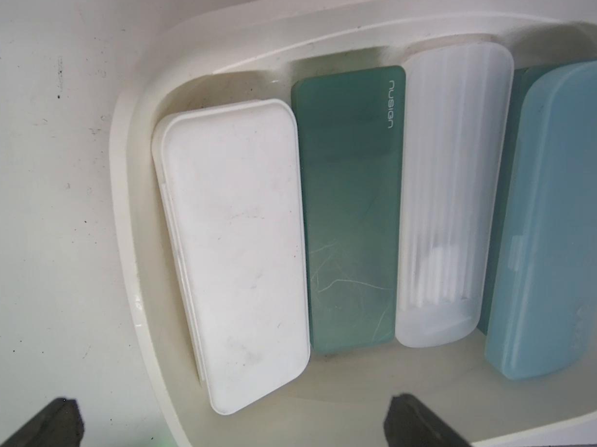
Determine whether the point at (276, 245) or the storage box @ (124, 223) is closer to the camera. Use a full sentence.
Between the point at (276, 245) and the storage box @ (124, 223), the one more in the foreground is the storage box @ (124, 223).
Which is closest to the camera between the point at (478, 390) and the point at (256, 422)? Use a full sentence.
Between the point at (478, 390) and the point at (256, 422), the one more in the foreground is the point at (256, 422).
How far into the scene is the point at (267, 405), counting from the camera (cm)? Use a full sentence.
The scene depth at the point at (267, 405) is 26.6 centimeters.
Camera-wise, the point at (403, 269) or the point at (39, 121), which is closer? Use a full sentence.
For the point at (403, 269) versus the point at (39, 121), closer to the camera is the point at (39, 121).
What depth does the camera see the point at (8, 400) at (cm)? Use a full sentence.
The point at (8, 400) lies at roughly 24.1 centimeters from the camera.
